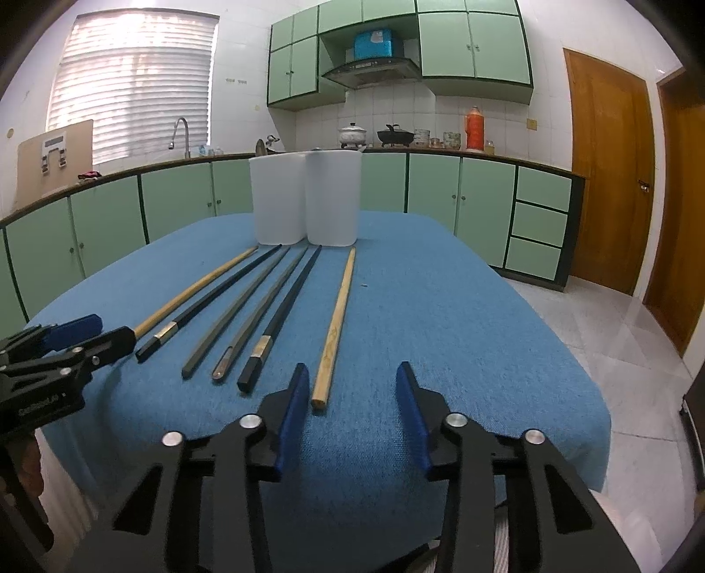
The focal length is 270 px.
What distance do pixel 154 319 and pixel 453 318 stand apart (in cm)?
22.3

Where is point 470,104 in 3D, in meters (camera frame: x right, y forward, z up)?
(0.972, 1.626, 1.609)

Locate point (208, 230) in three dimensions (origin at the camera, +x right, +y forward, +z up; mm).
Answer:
(-287, 475, 140)

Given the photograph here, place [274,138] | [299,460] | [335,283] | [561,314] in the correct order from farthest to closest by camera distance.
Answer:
[274,138] > [561,314] > [335,283] > [299,460]

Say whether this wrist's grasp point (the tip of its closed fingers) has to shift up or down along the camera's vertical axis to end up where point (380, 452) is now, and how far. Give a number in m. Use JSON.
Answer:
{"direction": "down", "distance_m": 0.022}

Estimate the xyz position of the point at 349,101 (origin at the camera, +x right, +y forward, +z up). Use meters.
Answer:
(-0.030, 2.127, 1.945)

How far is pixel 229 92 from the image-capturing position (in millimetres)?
1690

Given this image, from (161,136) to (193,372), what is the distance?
2217 millimetres

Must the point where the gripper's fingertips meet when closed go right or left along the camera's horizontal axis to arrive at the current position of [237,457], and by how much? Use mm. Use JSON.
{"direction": "left", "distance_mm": 32}

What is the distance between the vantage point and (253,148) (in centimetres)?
214.8

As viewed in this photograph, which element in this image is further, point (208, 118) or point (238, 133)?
point (238, 133)

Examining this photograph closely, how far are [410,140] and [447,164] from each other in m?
0.507

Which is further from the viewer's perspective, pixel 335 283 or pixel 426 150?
pixel 426 150

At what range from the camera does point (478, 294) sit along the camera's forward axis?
0.705 feet

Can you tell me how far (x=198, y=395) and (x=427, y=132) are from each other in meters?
2.002

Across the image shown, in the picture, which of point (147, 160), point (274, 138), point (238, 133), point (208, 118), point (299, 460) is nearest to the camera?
point (299, 460)

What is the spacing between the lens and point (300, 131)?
8.256 ft

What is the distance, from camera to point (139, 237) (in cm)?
111.5

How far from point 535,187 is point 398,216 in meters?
1.354

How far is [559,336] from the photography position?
3.308 ft

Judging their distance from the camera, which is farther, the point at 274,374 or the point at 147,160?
the point at 147,160

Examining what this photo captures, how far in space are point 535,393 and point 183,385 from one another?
0.608ft

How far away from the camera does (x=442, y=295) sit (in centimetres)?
21.3

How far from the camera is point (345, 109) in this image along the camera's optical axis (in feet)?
7.143

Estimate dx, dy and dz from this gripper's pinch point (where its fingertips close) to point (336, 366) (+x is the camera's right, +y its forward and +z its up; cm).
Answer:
(-0.9, 1.0, 0.2)

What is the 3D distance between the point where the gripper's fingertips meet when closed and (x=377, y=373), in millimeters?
13

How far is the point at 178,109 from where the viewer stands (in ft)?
4.527
